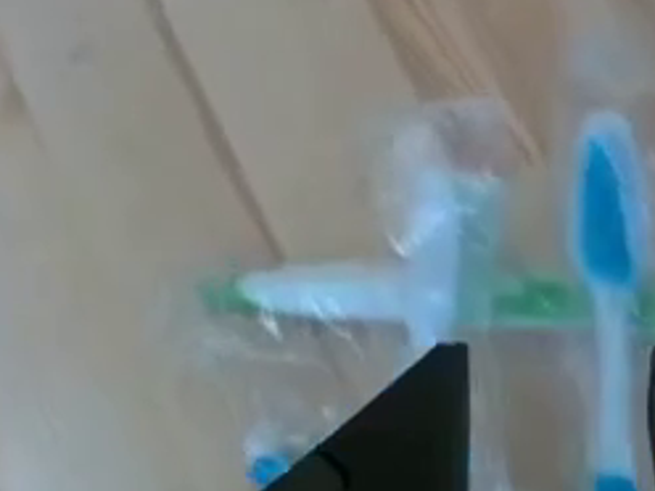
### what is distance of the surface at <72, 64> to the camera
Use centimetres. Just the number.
21.9

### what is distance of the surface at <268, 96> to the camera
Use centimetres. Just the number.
19.7

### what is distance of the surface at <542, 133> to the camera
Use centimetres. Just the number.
17.0

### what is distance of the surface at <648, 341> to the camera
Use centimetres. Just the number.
15.9

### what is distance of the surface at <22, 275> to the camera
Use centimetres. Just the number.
22.3

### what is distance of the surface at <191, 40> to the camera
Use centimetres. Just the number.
20.5

